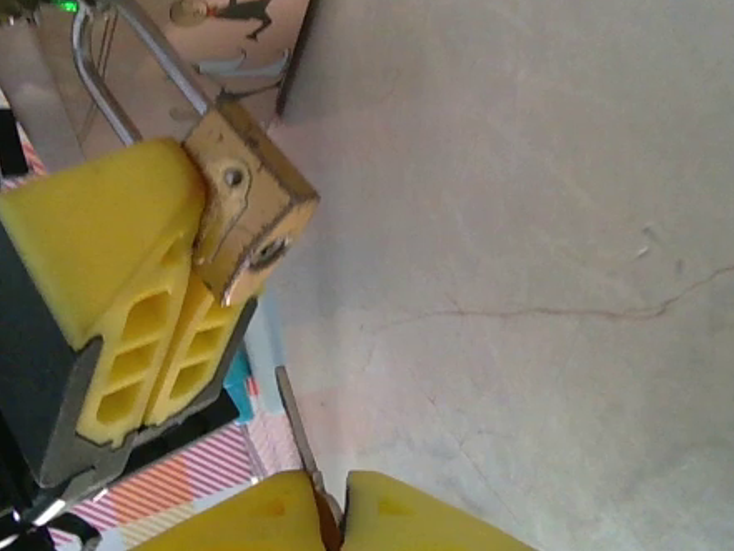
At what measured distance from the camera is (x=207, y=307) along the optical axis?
134 millimetres

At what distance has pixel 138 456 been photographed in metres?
0.16

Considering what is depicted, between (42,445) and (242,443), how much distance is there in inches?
26.87

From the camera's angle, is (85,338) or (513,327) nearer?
(85,338)

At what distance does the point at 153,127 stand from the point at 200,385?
0.09 meters

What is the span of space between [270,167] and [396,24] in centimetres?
5.0

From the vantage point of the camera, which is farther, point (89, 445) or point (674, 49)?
point (89, 445)

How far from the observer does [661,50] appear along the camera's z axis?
80 millimetres

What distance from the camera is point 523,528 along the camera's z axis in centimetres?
14.7

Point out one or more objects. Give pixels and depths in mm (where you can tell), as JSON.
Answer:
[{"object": "padlock", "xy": [243, 198], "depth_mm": 116}, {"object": "key", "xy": [298, 420]}]

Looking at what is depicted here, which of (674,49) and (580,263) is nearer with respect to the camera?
(674,49)

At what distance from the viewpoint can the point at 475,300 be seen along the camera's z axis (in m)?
0.14

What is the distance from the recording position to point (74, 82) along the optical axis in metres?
0.17

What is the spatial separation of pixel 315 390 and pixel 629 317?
9.09 inches

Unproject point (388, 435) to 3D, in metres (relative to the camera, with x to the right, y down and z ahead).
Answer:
(0.007, 0.054, 0.222)

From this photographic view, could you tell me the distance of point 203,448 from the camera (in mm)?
757

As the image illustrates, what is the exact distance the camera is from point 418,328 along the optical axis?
17.4 centimetres

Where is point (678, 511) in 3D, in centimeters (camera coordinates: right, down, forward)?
(4.5, 3.4, 9.8)
